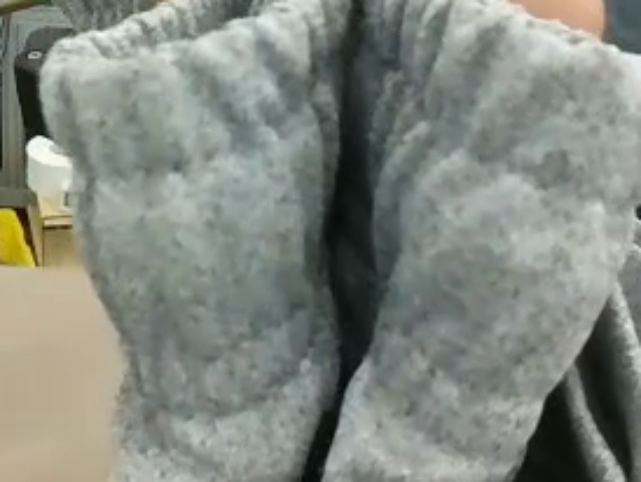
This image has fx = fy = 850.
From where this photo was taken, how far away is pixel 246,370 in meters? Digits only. 0.081
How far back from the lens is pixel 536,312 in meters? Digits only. 0.069
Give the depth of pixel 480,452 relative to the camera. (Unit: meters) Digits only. 0.075
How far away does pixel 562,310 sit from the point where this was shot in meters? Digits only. 0.069
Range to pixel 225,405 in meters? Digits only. 0.082
